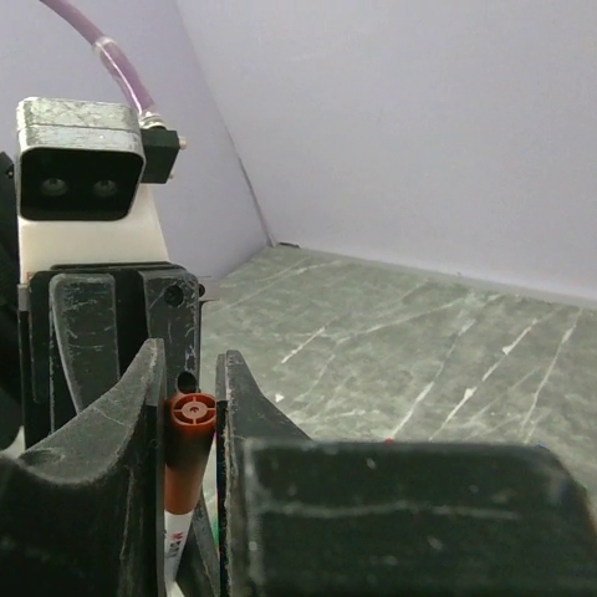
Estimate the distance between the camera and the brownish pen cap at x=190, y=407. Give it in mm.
~125 millimetres
